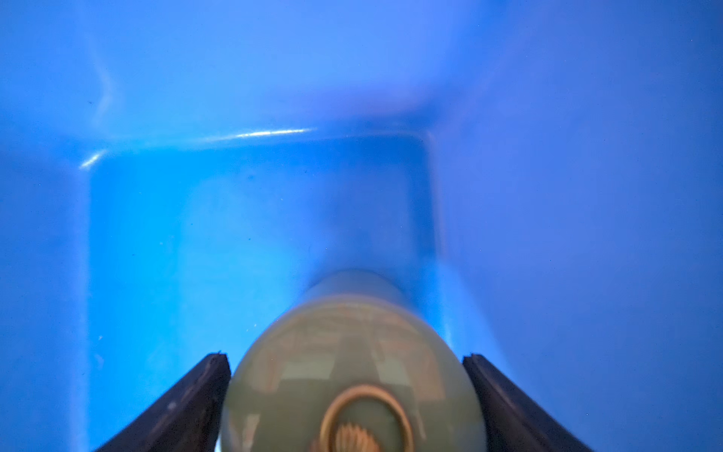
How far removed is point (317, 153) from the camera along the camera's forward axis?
167 mm

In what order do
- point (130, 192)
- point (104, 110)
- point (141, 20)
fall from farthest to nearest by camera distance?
point (130, 192) → point (104, 110) → point (141, 20)

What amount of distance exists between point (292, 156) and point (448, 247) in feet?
0.37

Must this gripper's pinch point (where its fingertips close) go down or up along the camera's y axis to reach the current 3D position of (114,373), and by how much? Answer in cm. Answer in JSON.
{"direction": "down", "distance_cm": 4.1}

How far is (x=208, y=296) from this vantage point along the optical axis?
6.55 inches

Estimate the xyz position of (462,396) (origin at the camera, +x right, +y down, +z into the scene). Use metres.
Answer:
(0.032, 0.046, 0.072)

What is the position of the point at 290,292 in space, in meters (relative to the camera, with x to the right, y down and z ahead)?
(-0.038, 0.040, 0.163)

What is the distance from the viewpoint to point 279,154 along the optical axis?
0.17 metres

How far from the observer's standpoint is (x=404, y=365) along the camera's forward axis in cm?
6.9

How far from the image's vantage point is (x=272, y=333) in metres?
0.07

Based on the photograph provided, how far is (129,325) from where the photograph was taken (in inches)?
6.66

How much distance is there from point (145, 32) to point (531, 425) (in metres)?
0.19

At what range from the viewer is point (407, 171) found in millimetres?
162

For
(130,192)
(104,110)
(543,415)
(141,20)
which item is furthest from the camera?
(130,192)

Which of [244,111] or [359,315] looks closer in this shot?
[359,315]

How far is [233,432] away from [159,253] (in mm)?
146

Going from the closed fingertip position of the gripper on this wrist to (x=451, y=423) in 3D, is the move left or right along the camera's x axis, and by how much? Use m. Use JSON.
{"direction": "right", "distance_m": 0.027}

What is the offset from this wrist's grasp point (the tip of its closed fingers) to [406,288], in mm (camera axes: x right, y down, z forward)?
(35, -14, 63)

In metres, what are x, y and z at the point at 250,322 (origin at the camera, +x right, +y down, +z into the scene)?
(-0.064, 0.059, 0.164)

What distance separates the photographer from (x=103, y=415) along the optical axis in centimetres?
16.7

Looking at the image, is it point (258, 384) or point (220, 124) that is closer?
point (258, 384)

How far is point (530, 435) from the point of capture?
2.47 inches

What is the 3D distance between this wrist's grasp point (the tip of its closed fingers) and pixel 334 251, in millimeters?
77

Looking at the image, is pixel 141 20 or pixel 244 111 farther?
pixel 244 111

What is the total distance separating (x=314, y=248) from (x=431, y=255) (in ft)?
0.24

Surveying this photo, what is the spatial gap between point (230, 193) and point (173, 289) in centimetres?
7.0

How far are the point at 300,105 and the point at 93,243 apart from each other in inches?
6.64
